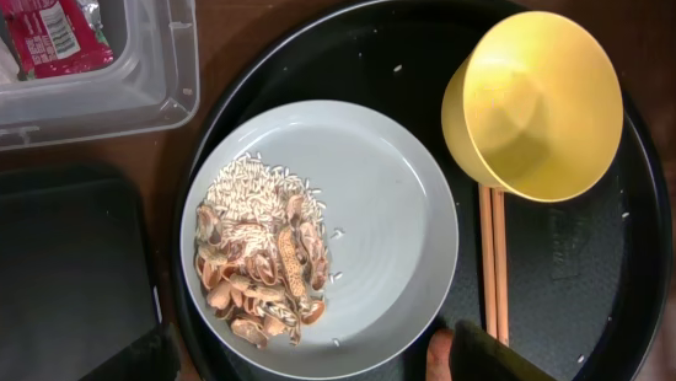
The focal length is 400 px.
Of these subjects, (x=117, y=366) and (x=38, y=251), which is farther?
(x=38, y=251)

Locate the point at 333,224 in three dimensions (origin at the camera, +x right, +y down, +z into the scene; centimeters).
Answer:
(-0.3, 2.4, 28.3)

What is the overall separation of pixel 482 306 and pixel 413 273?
0.202 feet

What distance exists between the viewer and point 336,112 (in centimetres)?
27.5

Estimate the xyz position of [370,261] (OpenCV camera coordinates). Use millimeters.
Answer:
(23, 51, 287)

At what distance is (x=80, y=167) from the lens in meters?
0.255

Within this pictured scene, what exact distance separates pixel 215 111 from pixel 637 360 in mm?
357

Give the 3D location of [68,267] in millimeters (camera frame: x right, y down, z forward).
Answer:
(-180, 51, 255)

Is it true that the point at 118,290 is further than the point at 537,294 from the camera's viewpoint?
No

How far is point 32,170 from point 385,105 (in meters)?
0.242

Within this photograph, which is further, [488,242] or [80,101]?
[488,242]

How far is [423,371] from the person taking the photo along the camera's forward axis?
0.966ft

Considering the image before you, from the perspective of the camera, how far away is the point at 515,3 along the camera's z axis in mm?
298

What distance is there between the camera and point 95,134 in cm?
25.9

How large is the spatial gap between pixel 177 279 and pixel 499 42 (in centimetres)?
26.1

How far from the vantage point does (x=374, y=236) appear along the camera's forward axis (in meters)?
0.288

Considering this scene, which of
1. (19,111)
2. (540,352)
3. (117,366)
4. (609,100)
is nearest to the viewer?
(117,366)

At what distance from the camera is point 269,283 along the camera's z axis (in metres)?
0.260

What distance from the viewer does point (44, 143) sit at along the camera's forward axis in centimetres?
25.4

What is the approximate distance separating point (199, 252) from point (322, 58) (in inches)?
6.24

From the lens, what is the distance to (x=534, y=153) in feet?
0.986

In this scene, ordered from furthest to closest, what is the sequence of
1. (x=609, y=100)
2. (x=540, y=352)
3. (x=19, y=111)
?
(x=540, y=352) → (x=609, y=100) → (x=19, y=111)

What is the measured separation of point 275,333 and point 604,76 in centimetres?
27.8
